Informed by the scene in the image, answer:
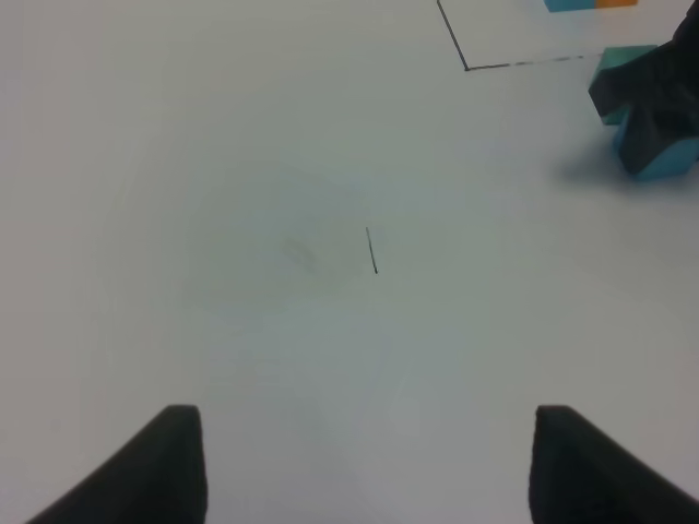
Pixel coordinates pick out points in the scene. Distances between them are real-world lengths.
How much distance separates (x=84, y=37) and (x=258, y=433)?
34.0 cm

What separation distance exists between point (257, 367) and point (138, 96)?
0.228 m

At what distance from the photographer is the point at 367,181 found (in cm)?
43.4

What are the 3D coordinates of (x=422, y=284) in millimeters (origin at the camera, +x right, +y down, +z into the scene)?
(44, 15, 392)

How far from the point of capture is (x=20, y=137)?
1.475 feet

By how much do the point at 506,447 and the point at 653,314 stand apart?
4.76 inches

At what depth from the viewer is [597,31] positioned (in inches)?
20.39

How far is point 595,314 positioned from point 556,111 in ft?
0.530

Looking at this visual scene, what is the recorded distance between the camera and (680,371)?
0.363 m

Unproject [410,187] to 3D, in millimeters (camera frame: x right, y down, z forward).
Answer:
(40, -46, 432)

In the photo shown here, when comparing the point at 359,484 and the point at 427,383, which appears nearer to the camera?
the point at 359,484

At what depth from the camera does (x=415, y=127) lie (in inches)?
18.14

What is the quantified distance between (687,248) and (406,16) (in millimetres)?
270

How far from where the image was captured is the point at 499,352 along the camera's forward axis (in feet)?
1.208

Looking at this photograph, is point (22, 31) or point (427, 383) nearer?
point (427, 383)

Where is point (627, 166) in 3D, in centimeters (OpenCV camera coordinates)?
(17.9, -5.9, 43.0)

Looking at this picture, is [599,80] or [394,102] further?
[394,102]

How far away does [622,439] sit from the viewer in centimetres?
34.3

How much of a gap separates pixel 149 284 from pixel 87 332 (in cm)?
4.2

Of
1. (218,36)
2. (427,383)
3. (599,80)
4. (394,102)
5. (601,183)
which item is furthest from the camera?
(218,36)

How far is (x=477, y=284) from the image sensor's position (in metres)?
0.392

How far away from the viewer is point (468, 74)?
48.9 centimetres

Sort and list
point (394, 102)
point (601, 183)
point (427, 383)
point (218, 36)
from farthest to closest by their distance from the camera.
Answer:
point (218, 36)
point (394, 102)
point (601, 183)
point (427, 383)
